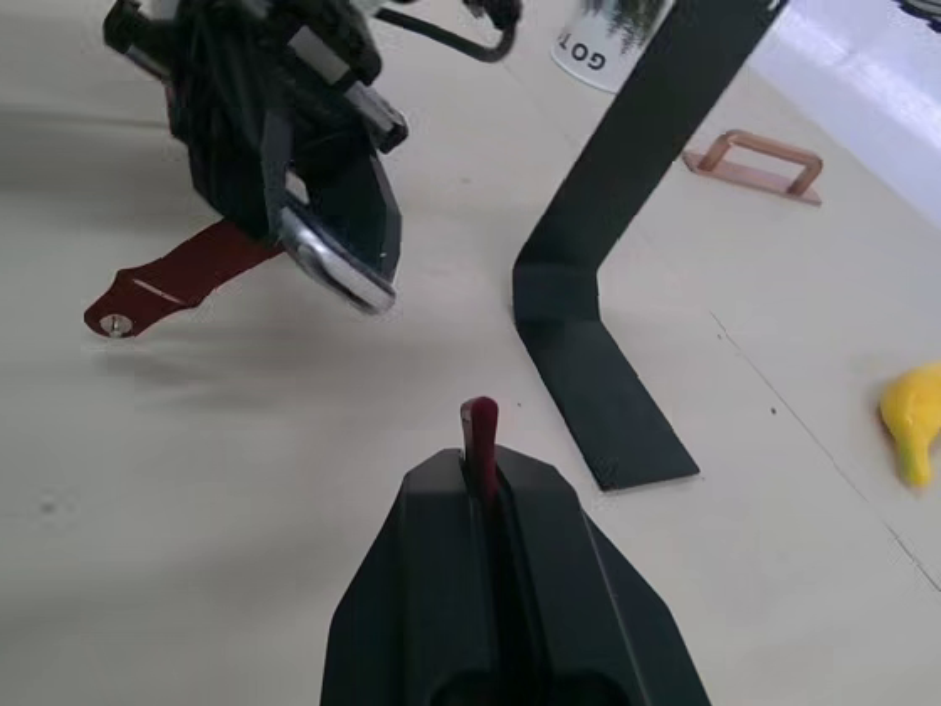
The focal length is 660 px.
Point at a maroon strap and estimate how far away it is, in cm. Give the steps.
Position in the image: (173, 284)
Endpoints: (167, 255), (193, 306)
Size in pixels = √((193 − 167)² + (306 − 255)²) = 57 px
Actual size ≈ 1.8 cm
Distance = focal length × actual size ÷ size in pixels = 660 × 1.8 ÷ 57 = 20.8 cm
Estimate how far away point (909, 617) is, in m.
0.283
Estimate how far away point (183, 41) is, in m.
0.174
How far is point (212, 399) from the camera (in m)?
0.233
